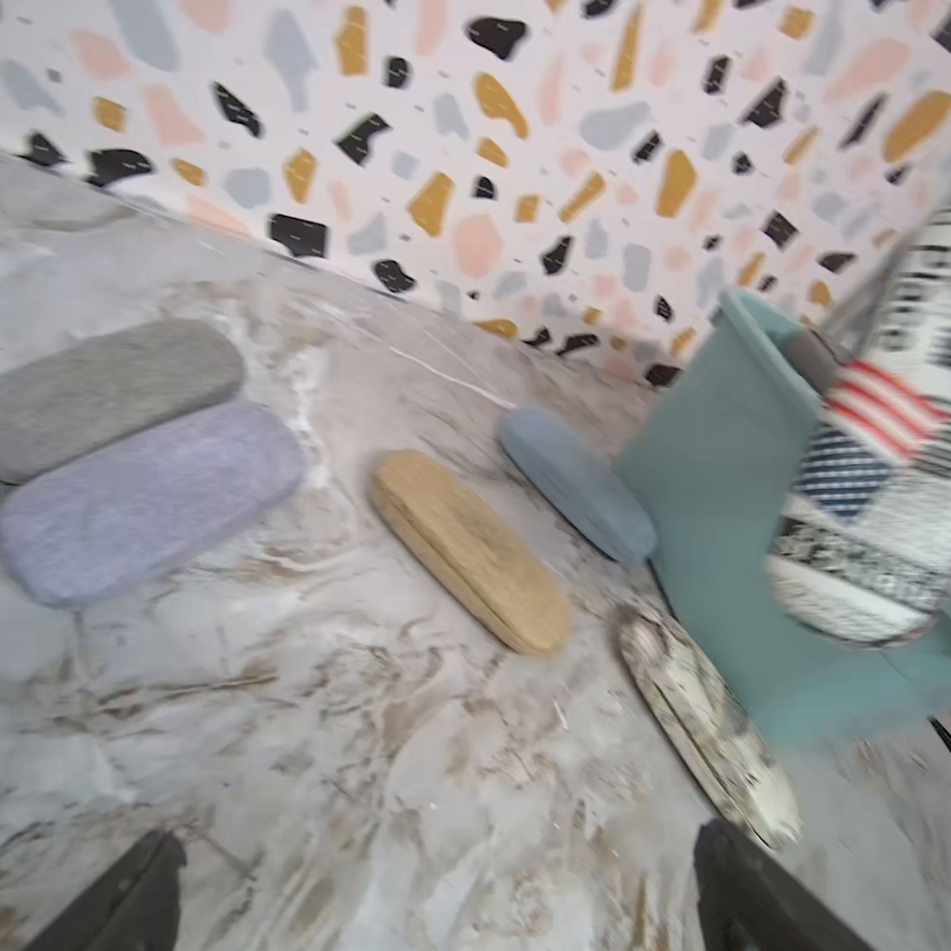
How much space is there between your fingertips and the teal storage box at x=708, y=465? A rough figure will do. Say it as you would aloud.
forty-three centimetres

